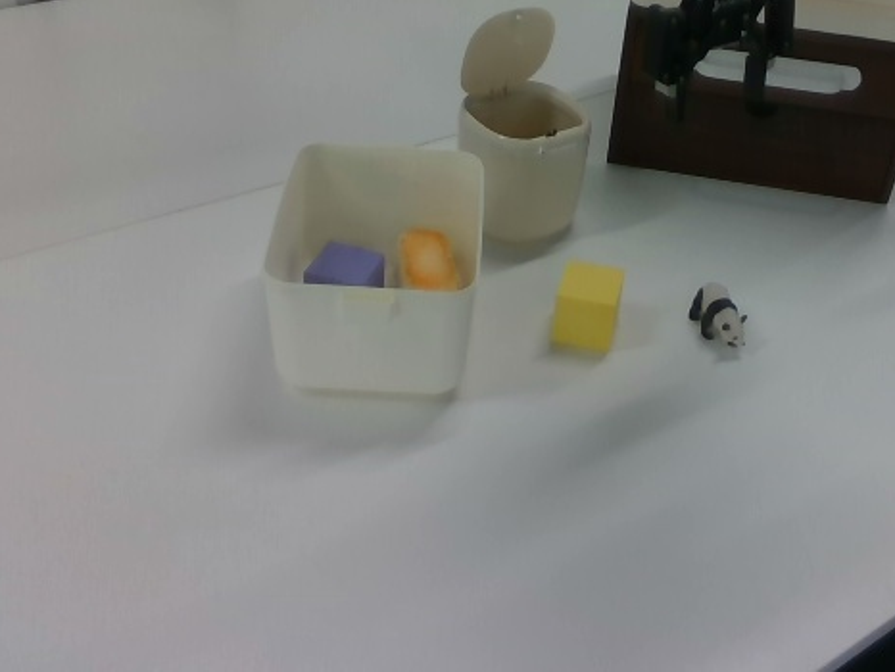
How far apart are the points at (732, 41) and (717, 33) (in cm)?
2.9
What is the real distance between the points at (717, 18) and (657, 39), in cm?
5.5
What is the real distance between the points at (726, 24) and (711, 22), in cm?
1.3
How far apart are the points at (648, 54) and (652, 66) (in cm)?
1.1
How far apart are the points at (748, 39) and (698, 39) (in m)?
0.06
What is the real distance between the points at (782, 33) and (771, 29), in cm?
2.0
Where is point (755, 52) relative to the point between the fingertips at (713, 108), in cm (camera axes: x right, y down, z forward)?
3.7, -4.9, 0.0
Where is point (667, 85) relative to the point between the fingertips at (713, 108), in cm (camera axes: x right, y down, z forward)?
-4.5, -1.5, -4.6
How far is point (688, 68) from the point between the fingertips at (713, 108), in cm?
6.6
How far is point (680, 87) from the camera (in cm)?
98.6
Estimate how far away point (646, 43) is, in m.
0.97
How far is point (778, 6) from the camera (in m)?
1.01
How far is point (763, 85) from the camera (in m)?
1.04
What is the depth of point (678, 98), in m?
0.99
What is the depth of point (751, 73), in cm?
104.2
